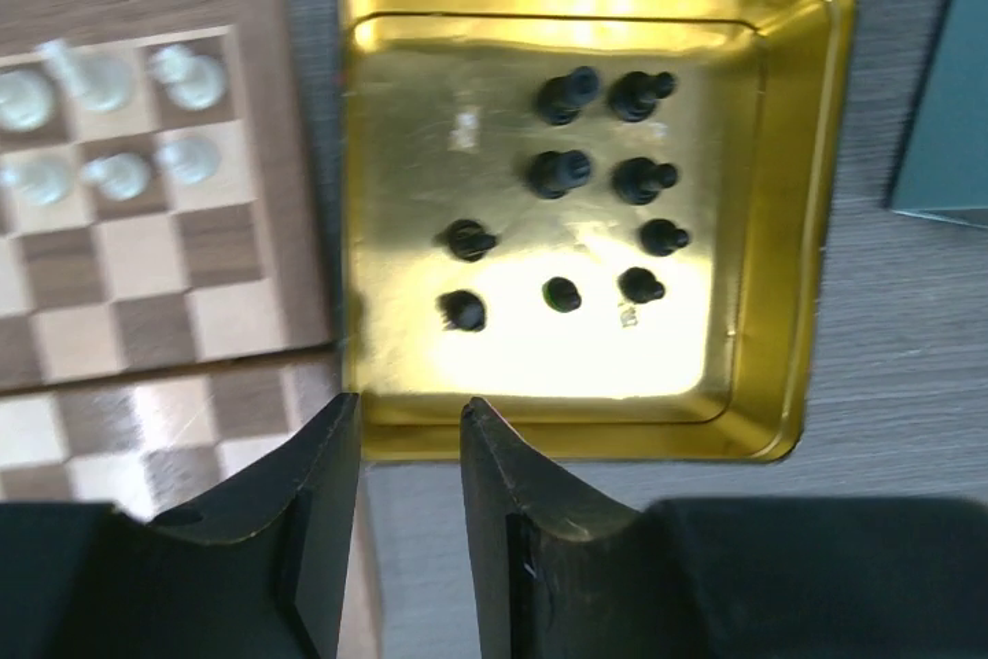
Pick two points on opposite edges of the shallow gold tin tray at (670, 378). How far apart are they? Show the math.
Real size: about 17.7 cm
Edge pixels: (346, 229), (824, 229)
Size in the image = 824 - 346 = 478 px
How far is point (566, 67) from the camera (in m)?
0.238
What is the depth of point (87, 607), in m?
0.033
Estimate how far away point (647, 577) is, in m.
0.037
